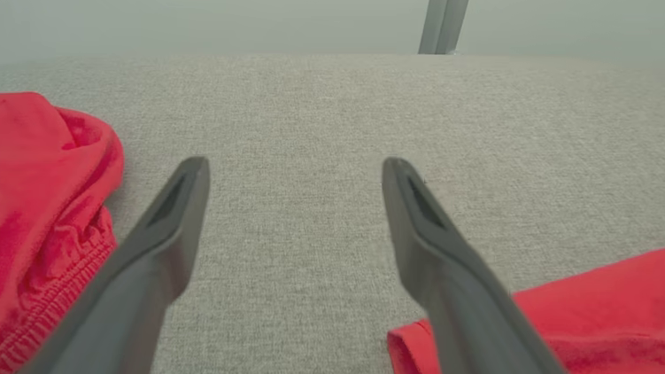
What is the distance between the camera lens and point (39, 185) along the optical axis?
20.7cm

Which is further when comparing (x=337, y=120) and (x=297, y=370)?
(x=337, y=120)

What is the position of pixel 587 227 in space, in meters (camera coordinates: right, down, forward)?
(0.144, 0.022, 0.264)

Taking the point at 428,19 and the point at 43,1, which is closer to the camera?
the point at 43,1

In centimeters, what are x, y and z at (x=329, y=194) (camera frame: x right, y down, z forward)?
(-0.2, 0.4, 26.2)

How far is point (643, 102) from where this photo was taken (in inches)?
15.60

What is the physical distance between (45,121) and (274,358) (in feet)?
0.701

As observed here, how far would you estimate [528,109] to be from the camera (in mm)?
355

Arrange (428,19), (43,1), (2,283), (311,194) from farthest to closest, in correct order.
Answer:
(428,19) > (43,1) > (311,194) > (2,283)

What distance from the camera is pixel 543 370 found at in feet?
0.218

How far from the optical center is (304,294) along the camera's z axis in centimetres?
21.2

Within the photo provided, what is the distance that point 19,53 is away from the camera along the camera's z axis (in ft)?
2.086

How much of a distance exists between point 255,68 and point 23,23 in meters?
0.501

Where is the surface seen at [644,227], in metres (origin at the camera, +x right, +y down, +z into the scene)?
(0.179, 0.023, 0.271)

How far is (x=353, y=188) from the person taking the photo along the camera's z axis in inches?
10.58

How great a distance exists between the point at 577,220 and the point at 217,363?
21.4cm

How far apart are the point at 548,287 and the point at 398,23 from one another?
2.042ft

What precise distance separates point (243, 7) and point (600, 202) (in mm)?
572

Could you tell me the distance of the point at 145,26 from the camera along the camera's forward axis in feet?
2.140

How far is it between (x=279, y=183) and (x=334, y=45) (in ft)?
1.744

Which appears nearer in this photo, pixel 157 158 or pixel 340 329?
pixel 340 329

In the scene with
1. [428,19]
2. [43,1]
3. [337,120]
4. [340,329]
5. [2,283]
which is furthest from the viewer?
[428,19]

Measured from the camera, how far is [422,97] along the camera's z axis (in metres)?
0.359
